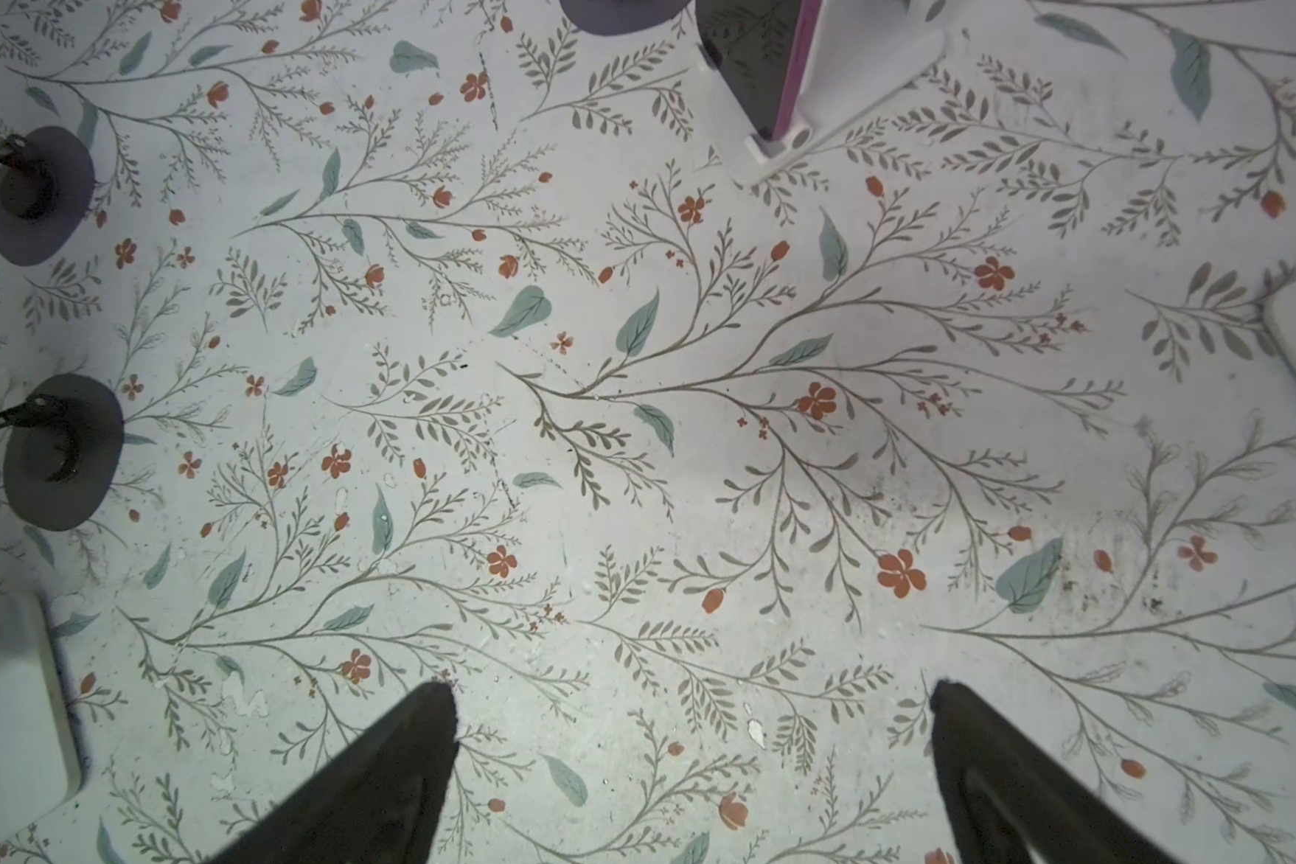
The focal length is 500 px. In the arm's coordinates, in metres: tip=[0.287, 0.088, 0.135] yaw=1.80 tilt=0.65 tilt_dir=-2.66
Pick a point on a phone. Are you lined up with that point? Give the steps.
Phone: at (756, 35)
Going straight down, the gripper lands at: (743, 598)
Offset right in the image ≈ 0.014 m
Offset up in the image ≈ 0.203 m
Image right, in the arm's axes = (cos(yaw), sin(yaw)) = (cos(1.80), sin(1.80)) = (-0.227, 0.974)
Image up, in the arm's axes = (-sin(yaw), cos(yaw)) = (-0.974, -0.227)
Move = offset right × image right + offset up × image up = 0.014 × (-0.227, 0.974) + 0.203 × (-0.974, -0.227) = (-0.201, -0.032) m
Target = tip + move = (0.287, 0.088) + (-0.201, -0.032) = (0.086, 0.056) m
Distance to move = √((-0.201)² + (-0.032)²) = 0.204 m
Lined up (within 0.02 m)? 0.204 ≥ 0.02, so no
